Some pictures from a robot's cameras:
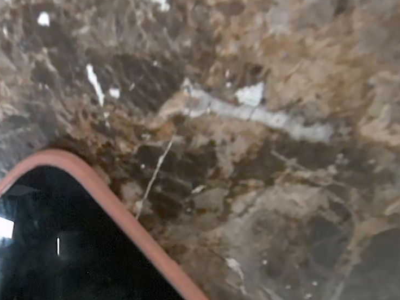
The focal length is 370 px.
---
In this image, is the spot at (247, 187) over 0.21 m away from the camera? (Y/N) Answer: N
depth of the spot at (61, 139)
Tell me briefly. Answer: Estimated at 0.100 m.
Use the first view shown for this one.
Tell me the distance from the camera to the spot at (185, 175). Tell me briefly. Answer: Roughly 0.106 m from the viewpoint.
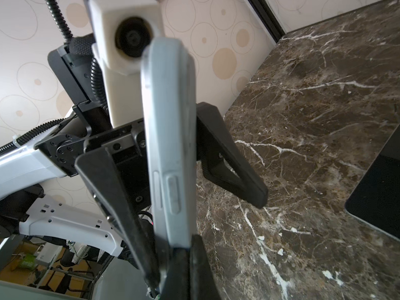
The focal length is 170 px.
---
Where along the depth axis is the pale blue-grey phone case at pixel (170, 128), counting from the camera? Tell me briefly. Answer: 0.060 m.
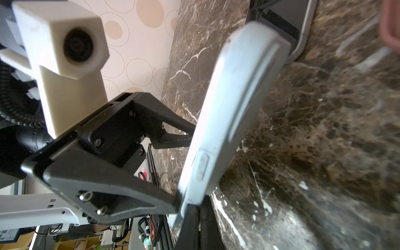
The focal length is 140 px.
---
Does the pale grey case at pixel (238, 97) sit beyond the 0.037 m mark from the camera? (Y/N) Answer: Y
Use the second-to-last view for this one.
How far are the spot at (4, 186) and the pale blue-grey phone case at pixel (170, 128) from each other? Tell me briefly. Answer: Looks like 0.334 m.
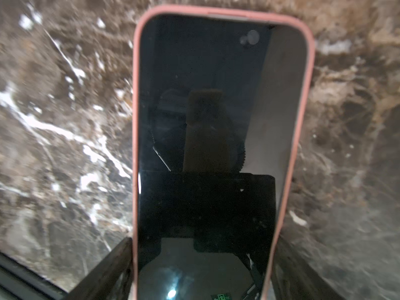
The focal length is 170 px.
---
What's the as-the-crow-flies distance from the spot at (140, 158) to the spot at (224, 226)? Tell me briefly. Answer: approx 0.055 m
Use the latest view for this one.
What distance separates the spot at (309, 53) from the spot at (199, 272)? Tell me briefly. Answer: 0.116 m
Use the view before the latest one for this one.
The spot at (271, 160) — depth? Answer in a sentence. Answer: It's 0.113 m away.
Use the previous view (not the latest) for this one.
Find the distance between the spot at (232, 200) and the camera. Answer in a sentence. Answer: The camera is 0.144 m from the spot at (232, 200).
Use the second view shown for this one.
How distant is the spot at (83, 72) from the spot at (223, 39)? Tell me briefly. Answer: Roughly 0.611 m in a straight line.
